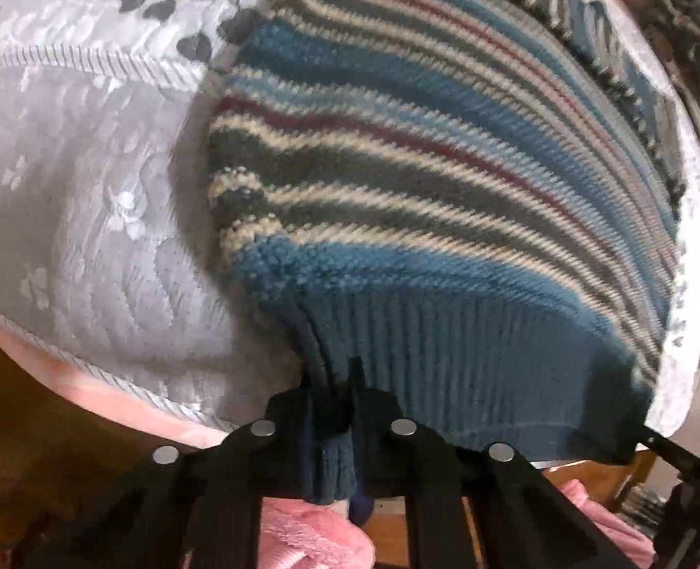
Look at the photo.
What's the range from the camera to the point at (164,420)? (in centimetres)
12 centimetres
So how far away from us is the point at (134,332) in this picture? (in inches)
5 inches
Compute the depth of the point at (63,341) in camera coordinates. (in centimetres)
10 centimetres
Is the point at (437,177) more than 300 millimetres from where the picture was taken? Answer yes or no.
no
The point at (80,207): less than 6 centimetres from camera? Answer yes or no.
no
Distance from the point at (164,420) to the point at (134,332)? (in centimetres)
4 centimetres
